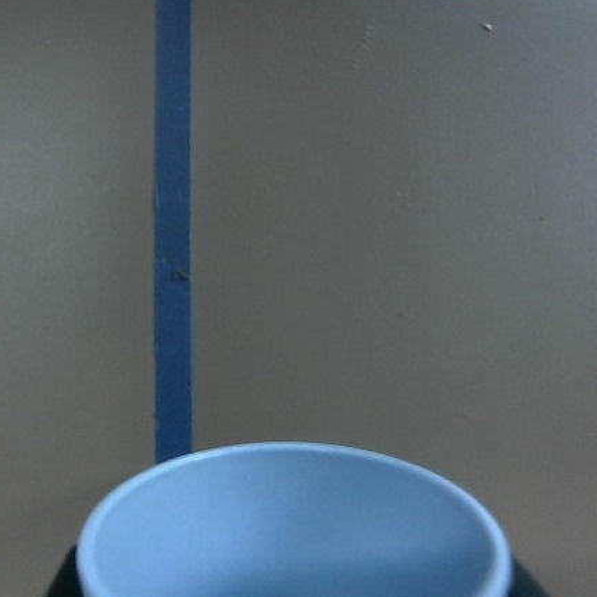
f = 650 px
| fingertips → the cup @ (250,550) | 2 cm |
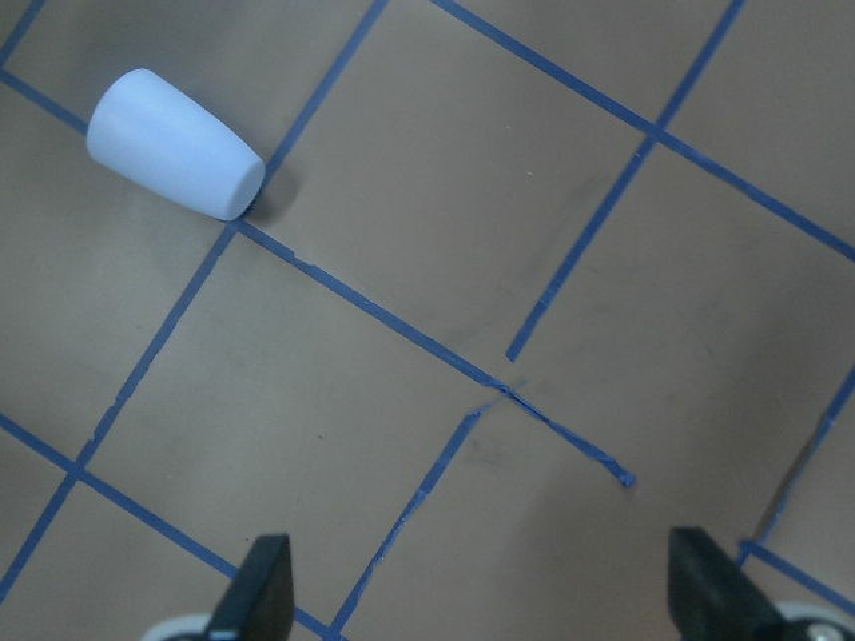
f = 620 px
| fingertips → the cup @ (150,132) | 39 cm |
